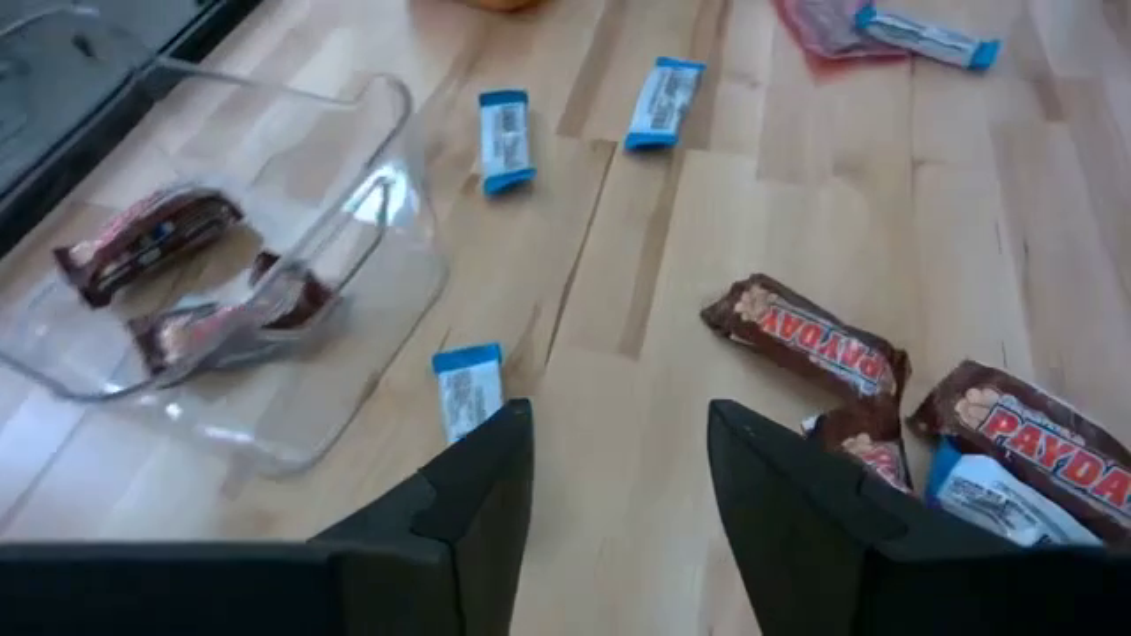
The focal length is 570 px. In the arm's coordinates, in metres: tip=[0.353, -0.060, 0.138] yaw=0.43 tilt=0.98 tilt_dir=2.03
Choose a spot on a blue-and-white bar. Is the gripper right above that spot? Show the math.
Blue-and-white bar: at (467, 384)
Spot straight below the gripper: (614, 585)
Offset right in the picture ≈ -0.064 m
Offset up in the picture ≈ 0.086 m
Picture right, in the arm's axes = (cos(yaw), sin(yaw)) = (cos(0.43), sin(0.43)) = (0.909, 0.417)
Picture up, in the arm's axes = (-sin(yaw), cos(yaw)) = (-0.417, 0.909)
Move = offset right × picture right + offset up × picture up = -0.064 × (0.909, 0.417) + 0.086 × (-0.417, 0.909) = (-0.094, 0.051) m
Target = tip + move = (0.353, -0.060) + (-0.094, 0.051) = (0.259, -0.009) m
Distance to move = √((-0.094)² + 0.051²) = 0.107 m
Lined up (within 0.02 m)? 0.107 ≥ 0.02, so no
